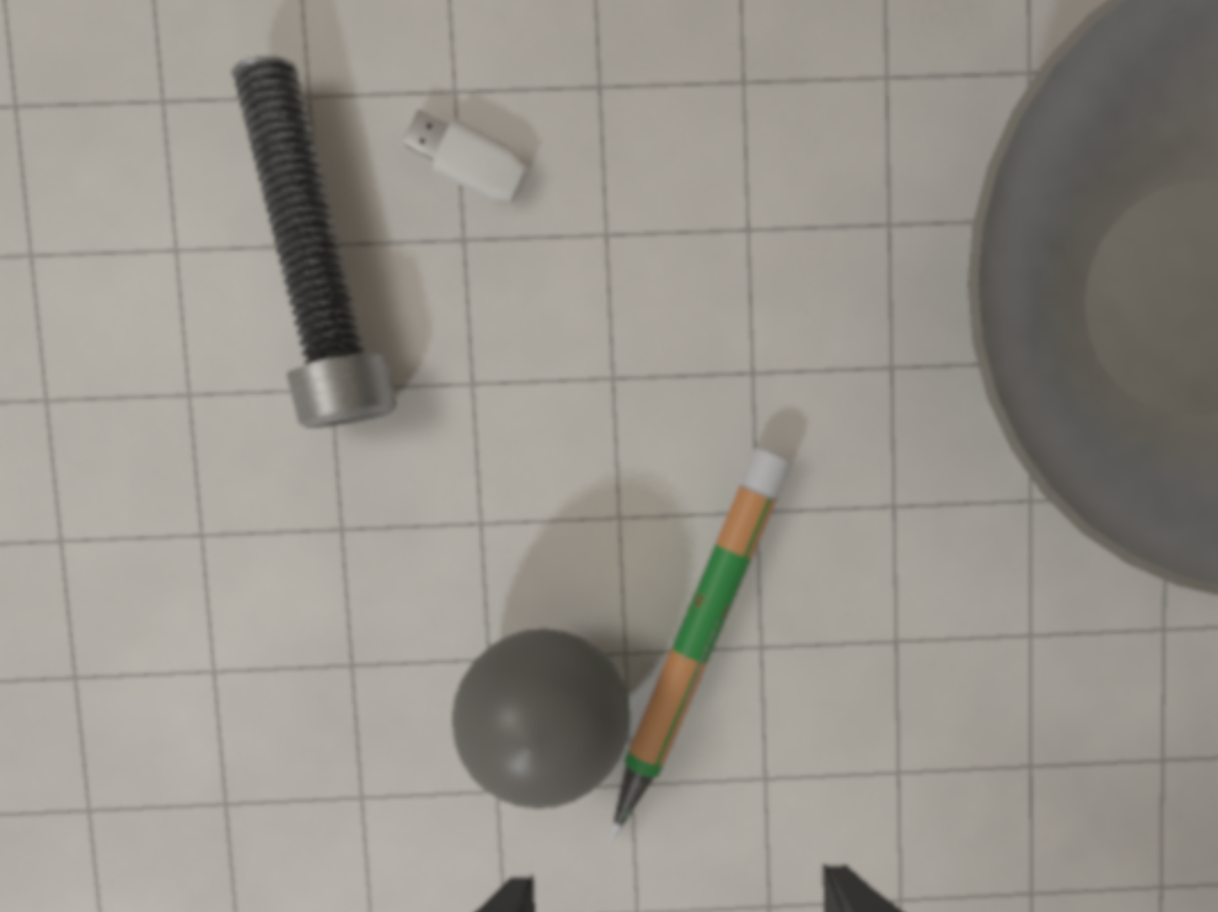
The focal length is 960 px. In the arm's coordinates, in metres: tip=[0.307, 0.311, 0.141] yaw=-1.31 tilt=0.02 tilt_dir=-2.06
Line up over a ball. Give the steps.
Ball: at (541, 719)
Spot straight below the gripper: (666, 679)
Offset right in the picture ≈ -0.037 m
Offset up in the picture ≈ 0.002 m
Picture right, in the arm's axes = (cos(yaw), sin(yaw)) = (cos(-1.31), sin(-1.31)) = (0.258, -0.966)
Picture up, in the arm's axes = (-sin(yaw), cos(yaw)) = (0.966, 0.258)
Move = offset right · picture right + offset up · picture up = -0.037 · (0.258, -0.966) + 0.002 · (0.966, 0.258) = (-0.008, 0.036) m
Target = tip + move = (0.307, 0.311) + (-0.008, 0.036) = (0.299, 0.347) m
Distance to move = √((-0.008)² + 0.036²) = 0.037 m
Lined up before the move (within 0.02 m)? 0.037 ≥ 0.02, so no
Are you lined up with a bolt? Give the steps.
Bolt: at (309, 251)
Spot straight below the gripper: (666, 679)
Offset right in the picture ≈ -0.106 m
Offset up in the picture ≈ 0.143 m
Picture right, in the arm's axes = (cos(yaw), sin(yaw)) = (cos(-1.31), sin(-1.31)) = (0.258, -0.966)
Picture up, in the arm's axes = (-sin(yaw), cos(yaw)) = (0.966, 0.258)
Move = offset right · picture right + offset up · picture up = -0.106 · (0.258, -0.966) + 0.143 · (0.966, 0.258) = (0.111, 0.139) m
Target = tip + move = (0.307, 0.311) + (0.111, 0.139) = (0.418, 0.450) m
Distance to move = √(0.111² + 0.139²) = 0.178 m
Lined up (within 0.02 m)? 0.178 ≥ 0.02, so no
